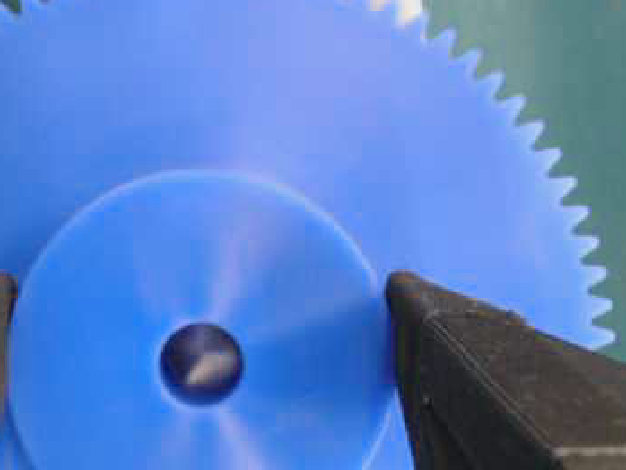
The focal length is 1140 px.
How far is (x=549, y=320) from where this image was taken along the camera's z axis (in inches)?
6.81

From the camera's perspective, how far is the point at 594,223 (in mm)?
262

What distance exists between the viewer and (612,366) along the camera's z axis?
0.398 feet

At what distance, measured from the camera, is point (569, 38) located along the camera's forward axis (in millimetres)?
260

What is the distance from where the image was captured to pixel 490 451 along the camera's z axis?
11.5 centimetres

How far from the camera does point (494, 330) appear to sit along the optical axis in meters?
0.13

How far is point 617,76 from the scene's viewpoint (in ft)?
0.85

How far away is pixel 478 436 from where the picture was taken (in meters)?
0.12

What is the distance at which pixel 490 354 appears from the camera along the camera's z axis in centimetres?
12.6
